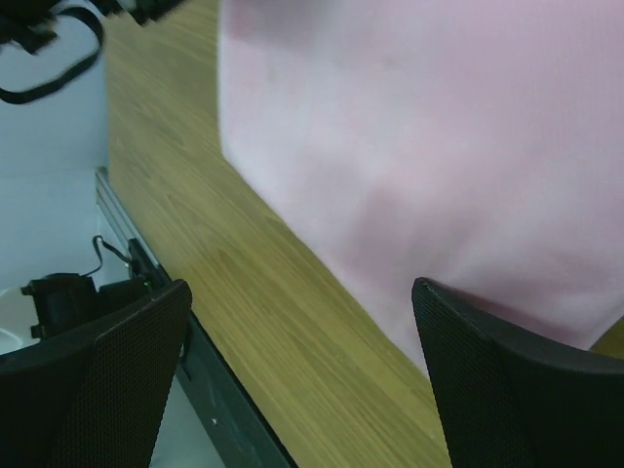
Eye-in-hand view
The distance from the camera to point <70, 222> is 684 mm.
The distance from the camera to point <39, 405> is 67 mm.
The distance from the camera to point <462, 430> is 98 mm.
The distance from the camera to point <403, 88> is 156 mm.
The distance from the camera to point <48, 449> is 70 mm.
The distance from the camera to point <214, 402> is 425 mm.
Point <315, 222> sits 216 mm from the camera.
